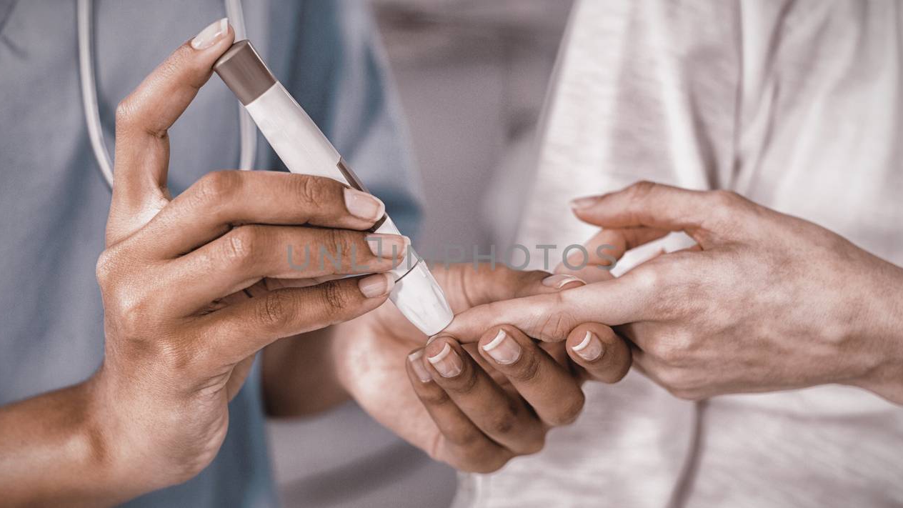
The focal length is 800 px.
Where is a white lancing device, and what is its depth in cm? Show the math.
Location: (326, 163)
Edge pixels: (228, 49), (445, 326)
Size in the image = √((445 − 228)² + (326 − 49)²) = 352 px
Real size ≈ 10.8 cm
Distance from the camera = focal length × real size / size in the image = 800 × 10.8 / 352 = 24.5 cm
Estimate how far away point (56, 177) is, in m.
0.326
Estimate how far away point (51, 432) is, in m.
0.305
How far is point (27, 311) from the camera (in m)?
0.331
